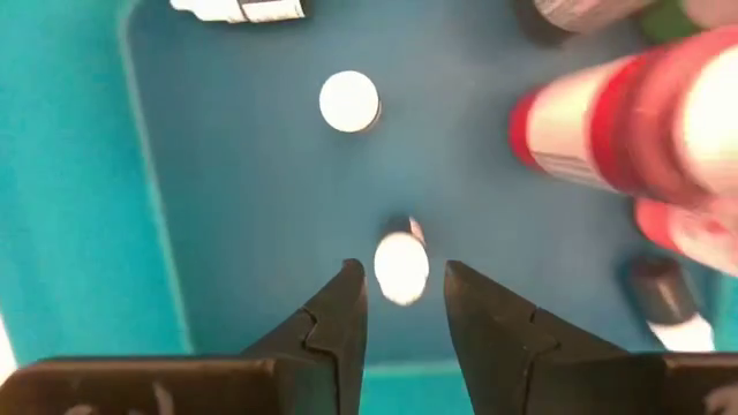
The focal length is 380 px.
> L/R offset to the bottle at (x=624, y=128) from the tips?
1.6 inches to the right
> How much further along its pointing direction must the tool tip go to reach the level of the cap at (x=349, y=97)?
0.5 inches
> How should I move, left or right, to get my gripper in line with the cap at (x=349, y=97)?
left
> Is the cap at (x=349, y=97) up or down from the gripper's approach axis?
up
